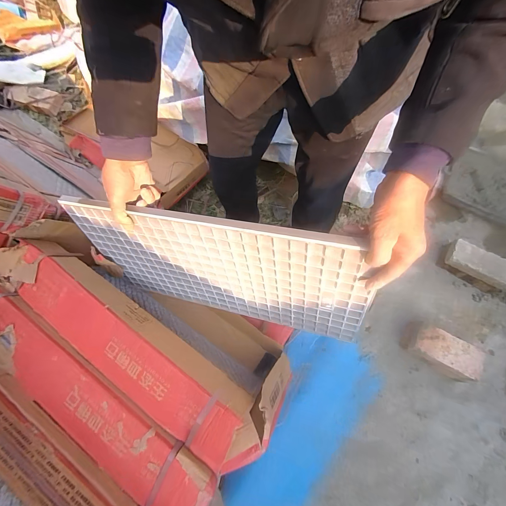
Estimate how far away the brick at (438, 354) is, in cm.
101.9
